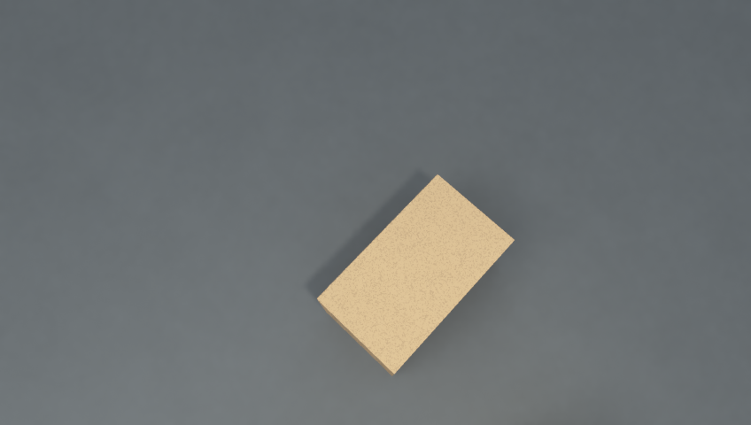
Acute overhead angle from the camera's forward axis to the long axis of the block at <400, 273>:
45°
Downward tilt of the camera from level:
73°
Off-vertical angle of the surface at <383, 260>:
90°
